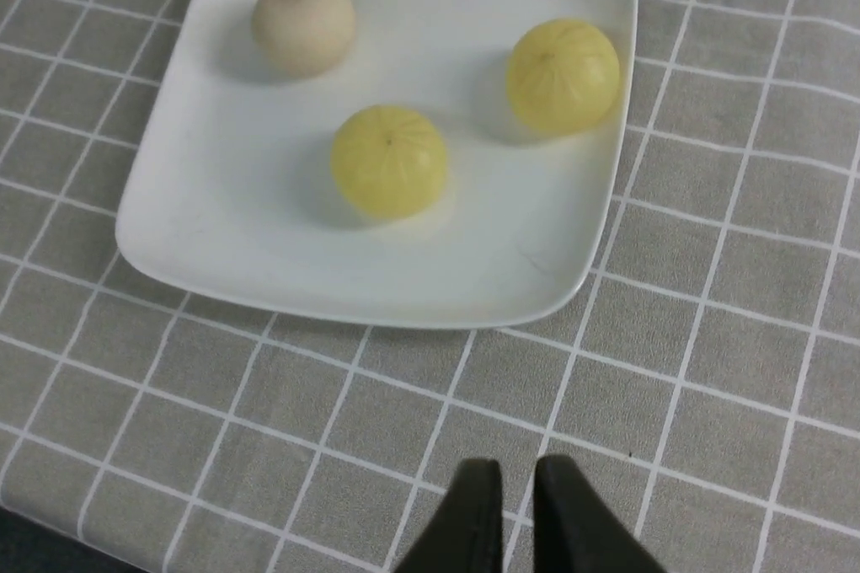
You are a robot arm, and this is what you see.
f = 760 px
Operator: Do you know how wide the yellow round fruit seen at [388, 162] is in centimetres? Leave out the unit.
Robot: 5.4
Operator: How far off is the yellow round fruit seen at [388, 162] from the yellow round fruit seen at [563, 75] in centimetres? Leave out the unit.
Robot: 9.0
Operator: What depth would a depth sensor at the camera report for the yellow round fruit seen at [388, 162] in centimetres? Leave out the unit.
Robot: 35.0
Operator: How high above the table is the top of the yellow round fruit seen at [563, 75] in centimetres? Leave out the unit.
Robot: 4.8
